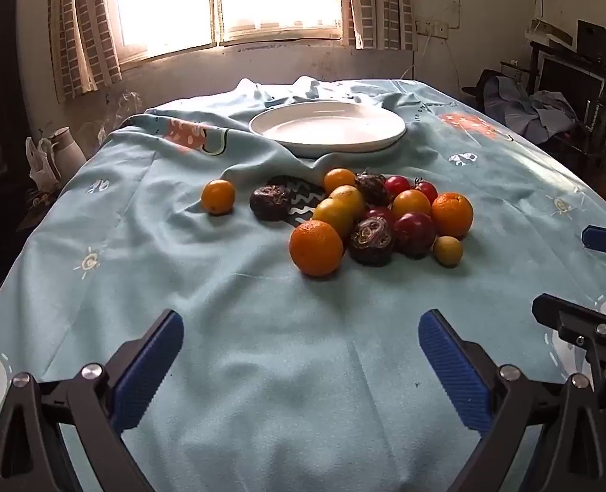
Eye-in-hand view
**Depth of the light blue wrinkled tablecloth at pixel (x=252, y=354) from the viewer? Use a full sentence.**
The photo places the light blue wrinkled tablecloth at pixel (x=252, y=354) at a depth of 18.5 cm.

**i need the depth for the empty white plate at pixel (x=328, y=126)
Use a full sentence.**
The z-distance from the camera to the empty white plate at pixel (x=328, y=126) is 48.8 cm.

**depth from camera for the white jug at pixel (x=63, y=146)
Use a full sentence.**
In camera coordinates, the white jug at pixel (x=63, y=146) has a depth of 72.7 cm.

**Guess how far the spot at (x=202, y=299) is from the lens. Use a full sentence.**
The camera is separated from the spot at (x=202, y=299) by 21.6 cm.

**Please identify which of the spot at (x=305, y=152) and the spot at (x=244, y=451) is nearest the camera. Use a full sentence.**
The nearer to the camera, of the spot at (x=305, y=152) and the spot at (x=244, y=451), is the spot at (x=244, y=451).

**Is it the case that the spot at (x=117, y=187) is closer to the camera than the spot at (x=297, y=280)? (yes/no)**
no

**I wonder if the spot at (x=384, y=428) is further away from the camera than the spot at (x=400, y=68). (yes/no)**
no

